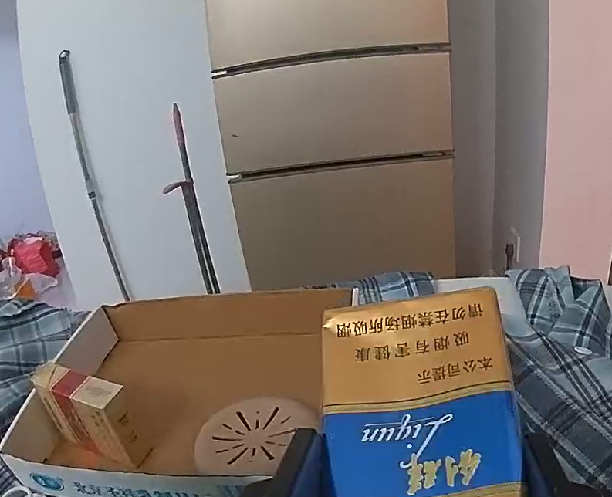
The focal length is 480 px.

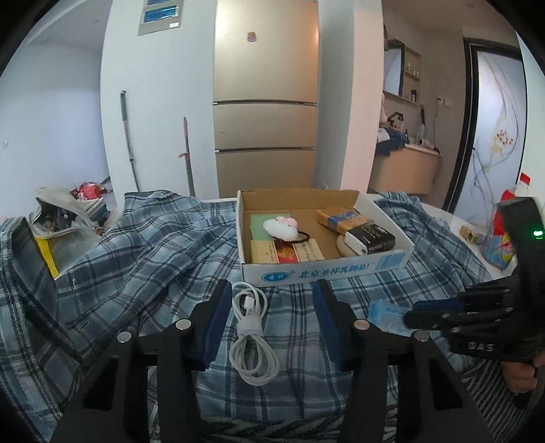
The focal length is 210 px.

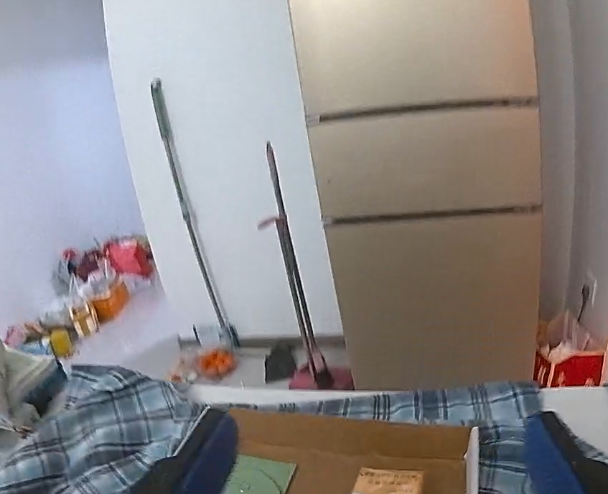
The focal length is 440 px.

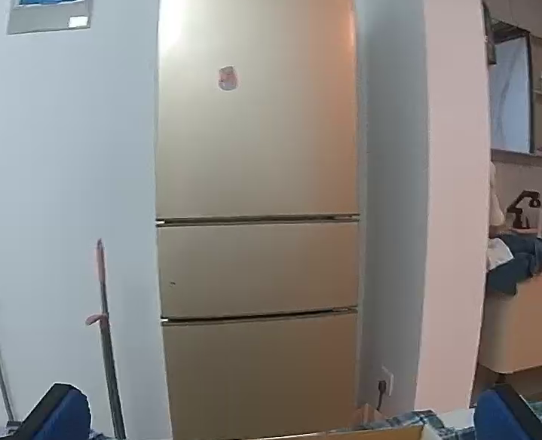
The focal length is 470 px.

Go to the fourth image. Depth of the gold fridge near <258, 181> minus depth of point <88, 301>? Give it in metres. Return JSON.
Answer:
{"value_m": -0.414}
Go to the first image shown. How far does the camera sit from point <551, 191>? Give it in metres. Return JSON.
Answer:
{"value_m": 1.102}
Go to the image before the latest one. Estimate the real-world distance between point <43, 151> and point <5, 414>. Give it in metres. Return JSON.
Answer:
{"value_m": 2.812}
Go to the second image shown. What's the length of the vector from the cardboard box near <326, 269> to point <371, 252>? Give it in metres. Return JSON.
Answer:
{"value_m": 0.066}
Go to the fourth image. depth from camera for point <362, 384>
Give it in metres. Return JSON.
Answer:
{"value_m": 1.775}
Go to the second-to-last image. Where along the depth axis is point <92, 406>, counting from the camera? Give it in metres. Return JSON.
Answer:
{"value_m": 0.432}
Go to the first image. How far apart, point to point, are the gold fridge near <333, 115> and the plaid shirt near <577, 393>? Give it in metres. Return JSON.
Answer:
{"value_m": 0.883}
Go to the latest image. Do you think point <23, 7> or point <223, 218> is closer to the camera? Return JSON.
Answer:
{"value": "point <223, 218>"}
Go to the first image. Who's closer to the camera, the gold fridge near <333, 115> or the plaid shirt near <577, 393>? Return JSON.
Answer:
{"value": "plaid shirt"}
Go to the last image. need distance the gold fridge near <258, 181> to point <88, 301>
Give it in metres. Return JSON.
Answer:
{"value_m": 0.845}
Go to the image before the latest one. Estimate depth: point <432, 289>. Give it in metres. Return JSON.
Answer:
{"value_m": 1.049}
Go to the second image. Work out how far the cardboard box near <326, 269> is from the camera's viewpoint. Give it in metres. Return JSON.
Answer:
{"value_m": 0.234}
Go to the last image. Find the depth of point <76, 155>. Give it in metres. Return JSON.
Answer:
{"value_m": 1.529}
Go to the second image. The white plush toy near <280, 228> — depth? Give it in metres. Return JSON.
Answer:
{"value_m": 0.258}
